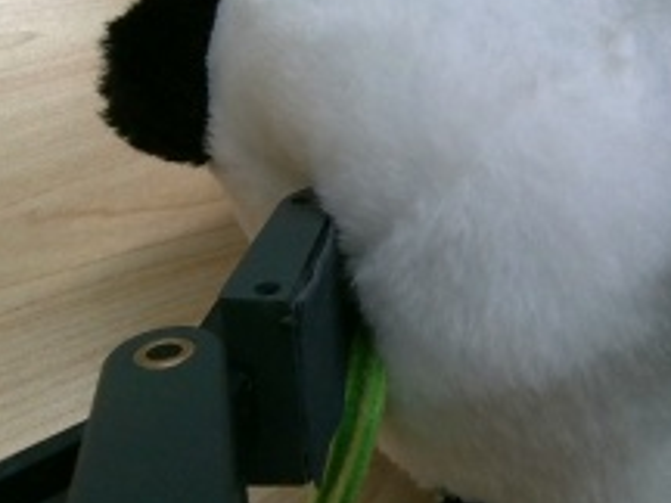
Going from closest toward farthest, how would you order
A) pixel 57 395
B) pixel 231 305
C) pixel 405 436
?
pixel 231 305
pixel 405 436
pixel 57 395

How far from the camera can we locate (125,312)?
0.527 feet

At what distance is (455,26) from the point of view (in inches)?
3.73

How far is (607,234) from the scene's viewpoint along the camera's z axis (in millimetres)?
90

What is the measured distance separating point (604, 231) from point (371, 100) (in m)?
0.039

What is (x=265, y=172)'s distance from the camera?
0.124 meters

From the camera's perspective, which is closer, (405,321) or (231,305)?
(231,305)

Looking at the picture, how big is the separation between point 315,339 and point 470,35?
4.8 centimetres

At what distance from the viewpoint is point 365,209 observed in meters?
0.098

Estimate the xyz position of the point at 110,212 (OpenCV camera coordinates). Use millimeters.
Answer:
(-53, -10, 174)

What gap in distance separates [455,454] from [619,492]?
2.6 centimetres

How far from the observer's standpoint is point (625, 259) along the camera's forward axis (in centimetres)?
9.0

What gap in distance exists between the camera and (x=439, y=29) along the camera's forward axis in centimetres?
9.5

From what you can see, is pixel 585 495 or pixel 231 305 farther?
pixel 585 495

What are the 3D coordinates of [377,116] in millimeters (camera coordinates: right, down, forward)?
(6, -20, 99)

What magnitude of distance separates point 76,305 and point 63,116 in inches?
2.20

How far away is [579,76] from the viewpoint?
9.0 centimetres

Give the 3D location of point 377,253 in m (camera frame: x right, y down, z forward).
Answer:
(0.006, 0.000, 0.097)

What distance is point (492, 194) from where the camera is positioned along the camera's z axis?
9.3cm

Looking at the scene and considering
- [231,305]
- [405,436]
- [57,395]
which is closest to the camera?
[231,305]

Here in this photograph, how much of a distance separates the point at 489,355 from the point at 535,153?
0.030 metres
